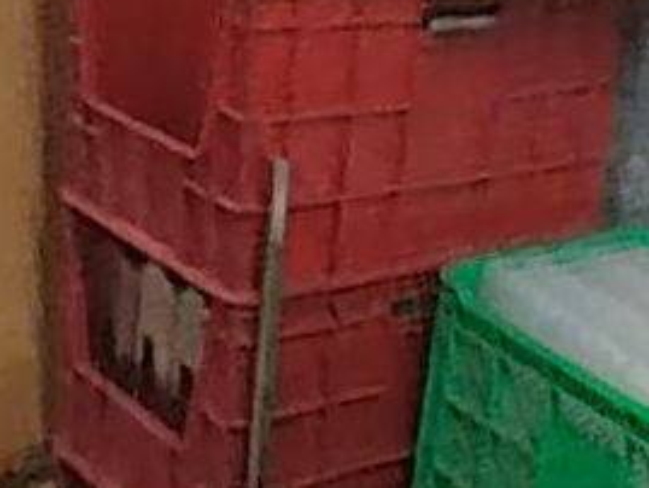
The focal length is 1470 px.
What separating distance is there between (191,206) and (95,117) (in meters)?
0.200

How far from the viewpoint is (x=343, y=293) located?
1.590 m

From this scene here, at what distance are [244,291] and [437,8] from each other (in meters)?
0.347

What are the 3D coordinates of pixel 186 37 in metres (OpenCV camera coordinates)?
(-0.154, -0.231, 1.662)

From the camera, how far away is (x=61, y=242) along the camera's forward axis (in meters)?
1.817

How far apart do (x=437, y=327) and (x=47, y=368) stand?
54.5 centimetres

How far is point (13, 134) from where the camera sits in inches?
70.95

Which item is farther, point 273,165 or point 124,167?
point 124,167

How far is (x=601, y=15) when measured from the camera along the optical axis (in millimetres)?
1693

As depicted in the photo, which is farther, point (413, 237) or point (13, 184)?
point (13, 184)

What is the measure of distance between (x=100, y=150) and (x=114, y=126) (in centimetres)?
3.4

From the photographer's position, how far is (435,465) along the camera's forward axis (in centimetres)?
163.2

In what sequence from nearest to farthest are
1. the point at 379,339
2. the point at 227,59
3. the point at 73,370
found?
the point at 227,59 → the point at 379,339 → the point at 73,370

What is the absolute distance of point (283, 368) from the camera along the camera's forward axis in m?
1.608

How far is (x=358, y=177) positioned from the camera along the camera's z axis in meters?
1.512

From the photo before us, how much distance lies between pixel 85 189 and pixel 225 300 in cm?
26.4

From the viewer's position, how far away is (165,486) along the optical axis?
1621 millimetres

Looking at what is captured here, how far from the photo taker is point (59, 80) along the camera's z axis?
1793 millimetres

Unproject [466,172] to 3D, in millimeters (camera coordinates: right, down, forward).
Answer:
(155, -78, 1606)

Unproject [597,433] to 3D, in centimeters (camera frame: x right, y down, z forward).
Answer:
(26.7, 18.6, 143.8)

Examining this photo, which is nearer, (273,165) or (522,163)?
(273,165)

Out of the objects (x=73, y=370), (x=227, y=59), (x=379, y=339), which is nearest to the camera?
(x=227, y=59)

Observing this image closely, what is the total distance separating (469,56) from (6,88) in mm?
580
